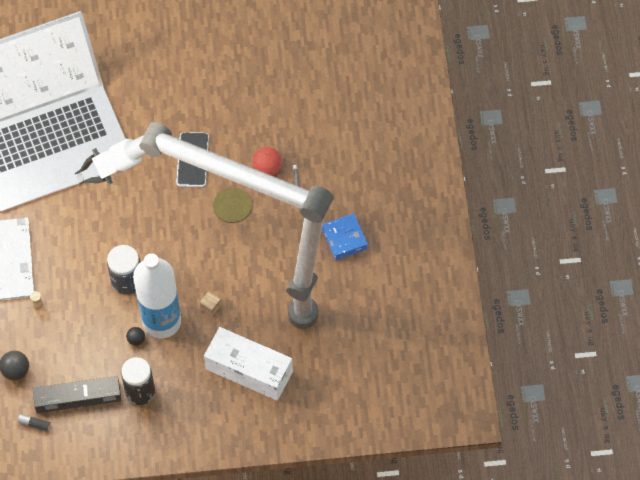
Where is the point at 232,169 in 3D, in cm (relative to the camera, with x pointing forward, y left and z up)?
(484.9, 18.2, 14.7)

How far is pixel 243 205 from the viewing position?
5.388 metres

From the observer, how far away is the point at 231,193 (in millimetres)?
5403

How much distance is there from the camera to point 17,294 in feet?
17.336

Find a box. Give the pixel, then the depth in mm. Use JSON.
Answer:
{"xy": [248, 363], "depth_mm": 5133}

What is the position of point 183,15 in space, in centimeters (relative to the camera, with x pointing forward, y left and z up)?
(562.6, 32.9, 54.1)

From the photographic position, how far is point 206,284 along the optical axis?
208.80 inches

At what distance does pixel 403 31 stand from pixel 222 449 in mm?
1149

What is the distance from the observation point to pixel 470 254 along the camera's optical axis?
5.330m

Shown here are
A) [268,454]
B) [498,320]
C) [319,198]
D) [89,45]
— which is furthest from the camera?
[498,320]

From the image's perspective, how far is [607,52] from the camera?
6592 millimetres

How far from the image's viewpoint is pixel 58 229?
211.44 inches

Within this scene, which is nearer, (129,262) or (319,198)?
(319,198)

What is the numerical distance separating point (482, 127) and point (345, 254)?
4.208 feet

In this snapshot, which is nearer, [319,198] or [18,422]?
[319,198]

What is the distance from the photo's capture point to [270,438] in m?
5.134

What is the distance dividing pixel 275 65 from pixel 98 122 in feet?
1.458

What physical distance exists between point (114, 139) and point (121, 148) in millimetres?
441
